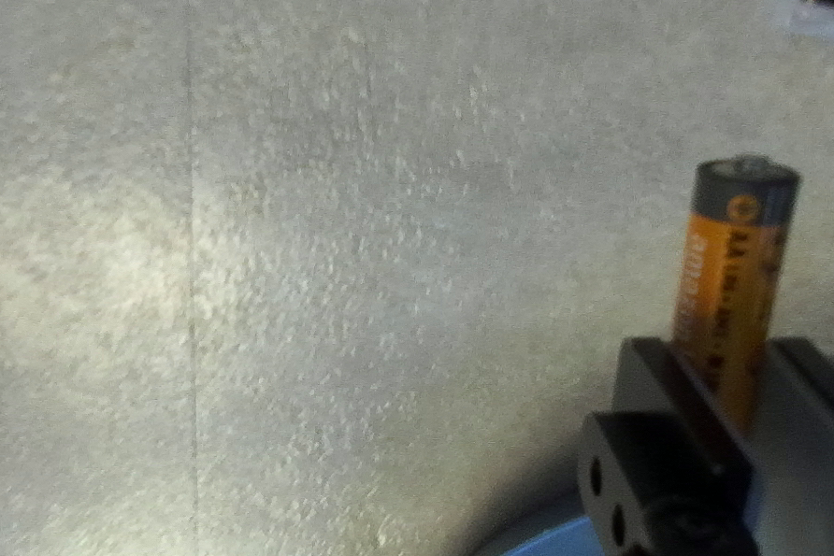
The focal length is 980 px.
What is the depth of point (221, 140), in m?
0.232
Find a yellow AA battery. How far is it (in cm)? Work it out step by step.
Pixel: (743, 199)
Edge pixels: (681, 279), (774, 298)
Span in pixels = sqrt((774 - 681)**2 + (298 - 279)**2) = 95 px
Physical span ~ 1.3 cm
Distance = focal length * physical span / span in pixels = 980 * 1.3 / 95 = 13.4 cm
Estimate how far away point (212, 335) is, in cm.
26.5
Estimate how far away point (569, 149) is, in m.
0.221
